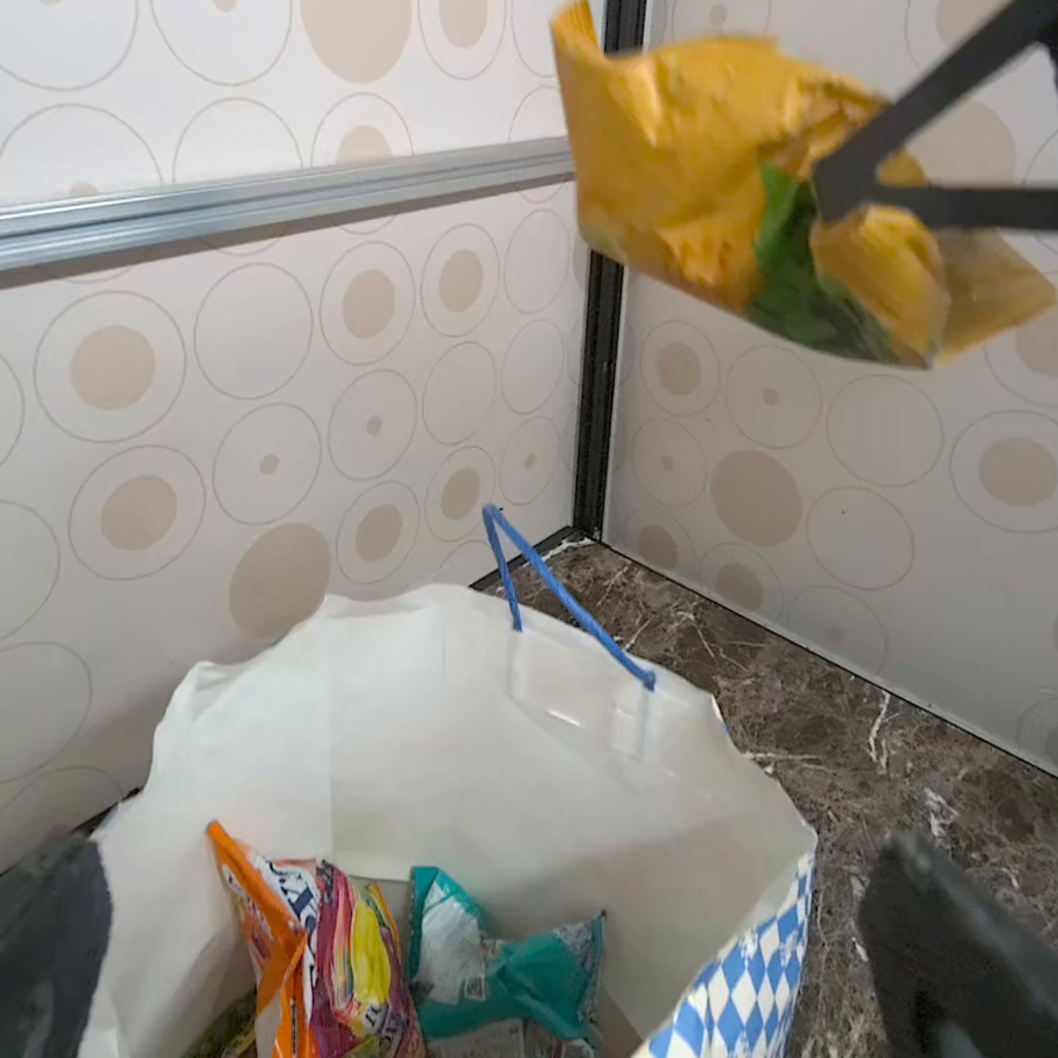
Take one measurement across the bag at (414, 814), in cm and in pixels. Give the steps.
Actual size ≈ 28.5 cm
Endpoints: (117, 810), (802, 820)
Size in the image = √((802 - 117)² + (820 - 810)²) = 685 px
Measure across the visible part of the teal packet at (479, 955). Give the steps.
Actual size ≈ 11.0 cm
Endpoints: (410, 952), (601, 962)
Size in the image = √((601 - 410)² + (962 - 952)²) = 191 px
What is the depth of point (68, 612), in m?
0.580
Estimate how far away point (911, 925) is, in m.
0.086
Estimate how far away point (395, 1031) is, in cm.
40.1
